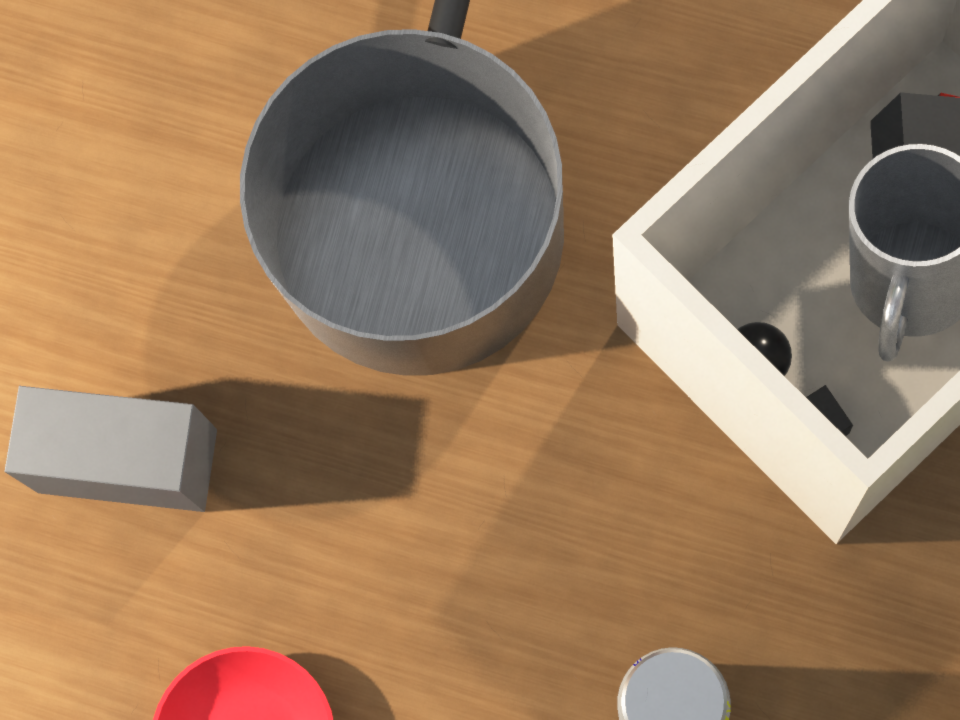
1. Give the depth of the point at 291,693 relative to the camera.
148cm
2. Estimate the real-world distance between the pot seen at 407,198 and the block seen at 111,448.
26cm
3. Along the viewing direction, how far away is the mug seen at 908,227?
142cm
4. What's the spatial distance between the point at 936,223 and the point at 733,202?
12cm
